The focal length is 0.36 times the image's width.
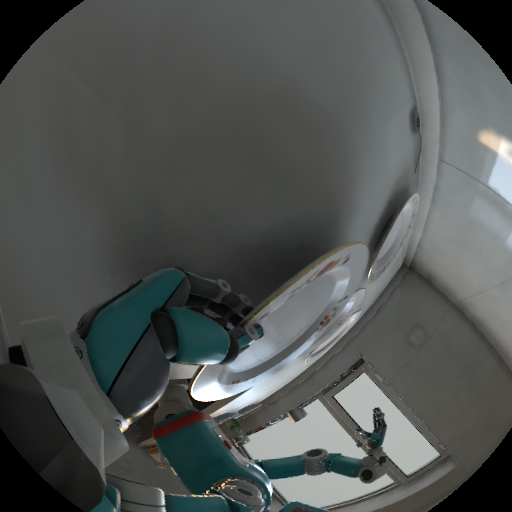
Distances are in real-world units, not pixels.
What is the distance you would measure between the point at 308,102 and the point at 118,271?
17.2 centimetres

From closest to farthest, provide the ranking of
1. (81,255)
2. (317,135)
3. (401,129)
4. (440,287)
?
(81,255) < (317,135) < (401,129) < (440,287)

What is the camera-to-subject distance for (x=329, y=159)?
0.444 feet

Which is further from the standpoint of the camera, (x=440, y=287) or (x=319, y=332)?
(x=440, y=287)

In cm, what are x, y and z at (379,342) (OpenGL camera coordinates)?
(65.8, -46.1, -76.1)

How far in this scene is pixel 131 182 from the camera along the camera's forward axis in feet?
0.248

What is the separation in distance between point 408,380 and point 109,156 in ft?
3.989

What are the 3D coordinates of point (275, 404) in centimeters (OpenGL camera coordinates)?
(13.1, -99.6, -96.3)

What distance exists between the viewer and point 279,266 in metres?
0.182

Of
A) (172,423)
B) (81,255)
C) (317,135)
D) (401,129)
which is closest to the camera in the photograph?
(81,255)

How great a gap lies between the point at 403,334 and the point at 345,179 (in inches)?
38.95

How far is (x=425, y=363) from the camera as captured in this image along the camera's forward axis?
547 millimetres

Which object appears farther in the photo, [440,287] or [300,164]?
[440,287]

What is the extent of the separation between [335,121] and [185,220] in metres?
0.140

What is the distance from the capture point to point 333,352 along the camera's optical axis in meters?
0.889

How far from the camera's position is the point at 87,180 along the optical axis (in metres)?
0.060

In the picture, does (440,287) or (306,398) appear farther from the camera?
(306,398)

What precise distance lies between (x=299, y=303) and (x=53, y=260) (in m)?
0.201

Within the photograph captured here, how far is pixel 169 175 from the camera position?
0.280 ft

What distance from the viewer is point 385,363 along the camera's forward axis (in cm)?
69.4

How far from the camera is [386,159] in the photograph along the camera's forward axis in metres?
0.181

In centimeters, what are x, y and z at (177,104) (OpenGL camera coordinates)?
(-3.9, 7.5, -6.4)

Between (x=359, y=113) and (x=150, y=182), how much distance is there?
0.184 m
